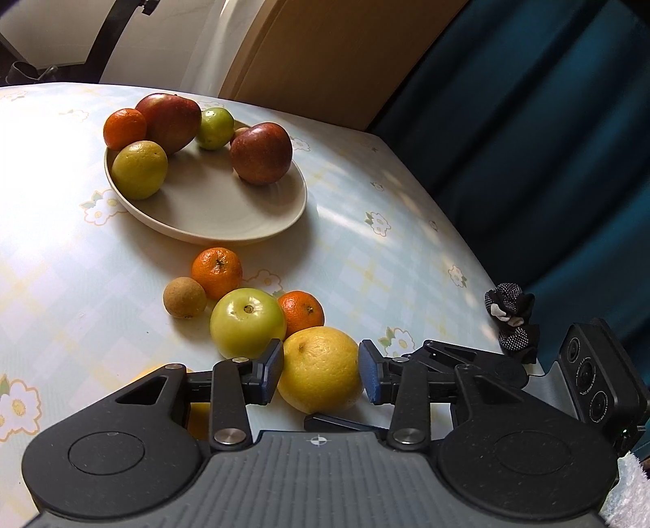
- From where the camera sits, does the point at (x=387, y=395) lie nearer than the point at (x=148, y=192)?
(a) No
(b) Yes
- (b) Yes
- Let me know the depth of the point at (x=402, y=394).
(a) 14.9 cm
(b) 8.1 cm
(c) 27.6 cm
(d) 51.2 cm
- (b) 8.1 cm
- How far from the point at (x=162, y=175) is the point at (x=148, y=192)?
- 1.7 cm
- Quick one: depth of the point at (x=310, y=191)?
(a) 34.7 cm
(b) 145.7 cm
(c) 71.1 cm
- (a) 34.7 cm
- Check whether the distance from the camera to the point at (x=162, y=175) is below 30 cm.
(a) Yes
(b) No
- (a) Yes
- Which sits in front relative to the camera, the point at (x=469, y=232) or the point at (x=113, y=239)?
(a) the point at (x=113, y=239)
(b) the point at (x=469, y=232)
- (a) the point at (x=113, y=239)
